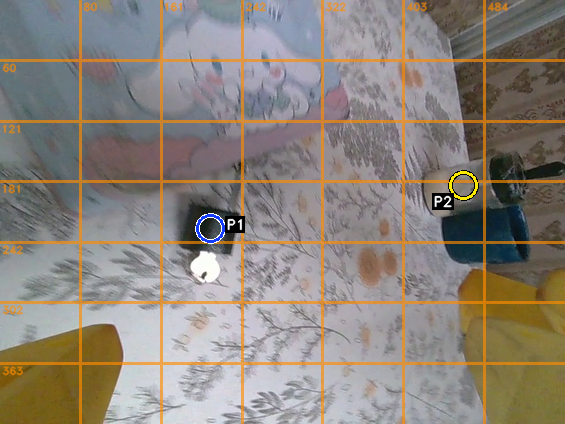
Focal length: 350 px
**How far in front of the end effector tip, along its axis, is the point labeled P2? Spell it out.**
Thirty-three centimetres

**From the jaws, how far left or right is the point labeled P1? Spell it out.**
Left by five centimetres

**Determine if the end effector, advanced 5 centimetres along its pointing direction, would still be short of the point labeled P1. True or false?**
True

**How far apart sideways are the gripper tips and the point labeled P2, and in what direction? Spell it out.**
Right by twenty-two centimetres

